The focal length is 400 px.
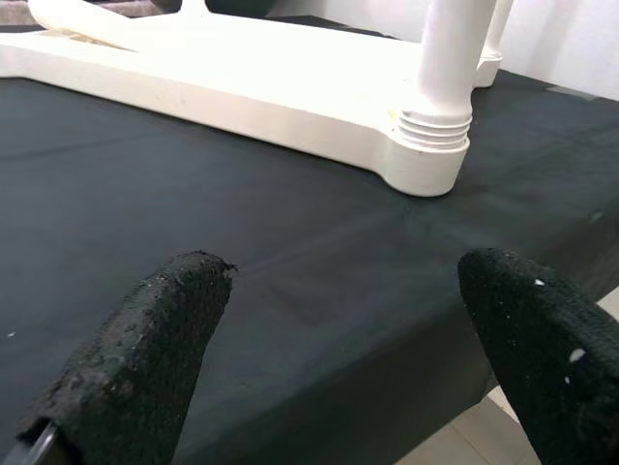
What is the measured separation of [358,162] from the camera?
0.955ft

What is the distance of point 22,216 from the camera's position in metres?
0.22

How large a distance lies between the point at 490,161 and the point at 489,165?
10 millimetres

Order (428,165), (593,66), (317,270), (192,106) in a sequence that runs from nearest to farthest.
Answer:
(317,270) → (428,165) → (192,106) → (593,66)

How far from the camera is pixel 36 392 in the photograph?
138 mm

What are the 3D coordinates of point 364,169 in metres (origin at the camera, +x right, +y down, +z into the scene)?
(0.038, -0.049, 0.295)

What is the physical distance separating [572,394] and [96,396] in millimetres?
72

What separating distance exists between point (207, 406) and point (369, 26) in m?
0.85

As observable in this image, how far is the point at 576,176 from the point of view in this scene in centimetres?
31.6

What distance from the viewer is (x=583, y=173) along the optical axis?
322 millimetres

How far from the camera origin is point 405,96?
0.26 meters

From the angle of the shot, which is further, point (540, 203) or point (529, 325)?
point (540, 203)

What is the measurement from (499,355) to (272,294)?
4.64 inches

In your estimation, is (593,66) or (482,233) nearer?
(482,233)

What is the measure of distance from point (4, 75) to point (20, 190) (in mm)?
254

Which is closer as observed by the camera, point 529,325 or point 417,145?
point 529,325

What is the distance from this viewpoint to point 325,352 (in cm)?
16.2

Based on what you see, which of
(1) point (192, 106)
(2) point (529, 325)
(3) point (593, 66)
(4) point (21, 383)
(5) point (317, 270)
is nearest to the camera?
(2) point (529, 325)

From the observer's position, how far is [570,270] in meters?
0.27

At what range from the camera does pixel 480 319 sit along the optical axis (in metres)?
0.09

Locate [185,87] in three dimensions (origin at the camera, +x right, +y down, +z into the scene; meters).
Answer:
(-0.111, -0.128, 0.339)

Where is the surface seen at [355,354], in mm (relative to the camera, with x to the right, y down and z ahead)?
(17, 49, 163)

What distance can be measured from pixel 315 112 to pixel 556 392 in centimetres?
25.8
